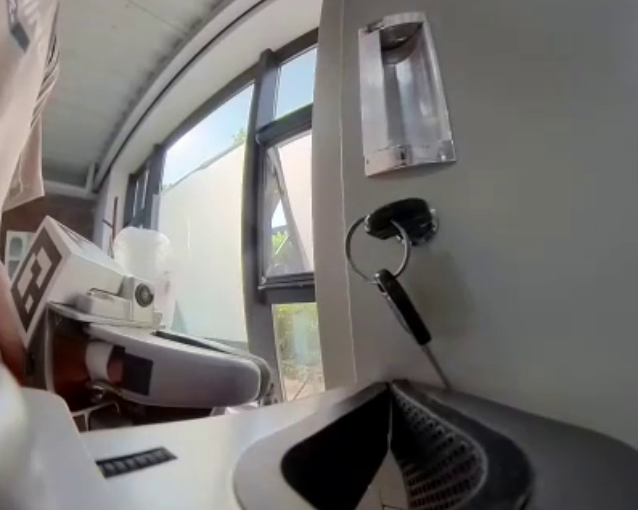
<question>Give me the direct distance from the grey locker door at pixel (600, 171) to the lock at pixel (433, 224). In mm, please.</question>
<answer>About 86 mm</answer>
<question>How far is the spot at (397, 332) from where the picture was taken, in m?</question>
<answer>About 0.114 m</answer>
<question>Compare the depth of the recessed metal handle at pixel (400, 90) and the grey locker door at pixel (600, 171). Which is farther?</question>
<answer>The recessed metal handle</answer>
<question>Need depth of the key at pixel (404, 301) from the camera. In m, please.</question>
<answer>About 0.108 m</answer>
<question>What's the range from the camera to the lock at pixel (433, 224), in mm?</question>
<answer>About 104 mm</answer>
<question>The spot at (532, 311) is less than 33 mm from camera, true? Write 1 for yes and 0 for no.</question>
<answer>0</answer>
